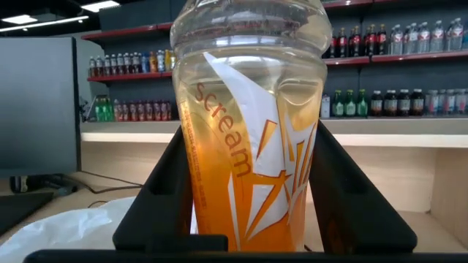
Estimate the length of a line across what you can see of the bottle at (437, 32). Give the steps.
Real size ~ 19.3 cm
Edge pixels: (436, 52), (438, 21)
Apparent size = sqrt((438 - 436)**2 + (52 - 21)**2) = 31 px
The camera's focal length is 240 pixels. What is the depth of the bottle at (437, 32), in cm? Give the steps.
Distance from the camera = focal length * real size / apparent size = 240 * 19.3 / 31 = 149.4 cm
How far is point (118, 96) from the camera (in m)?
2.071
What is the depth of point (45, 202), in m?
0.558
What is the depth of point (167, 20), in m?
1.958
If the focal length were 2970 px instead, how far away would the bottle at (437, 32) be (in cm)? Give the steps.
Distance from the camera = focal length * real size / apparent size = 2970 * 19.3 / 31 = 1849.1 cm
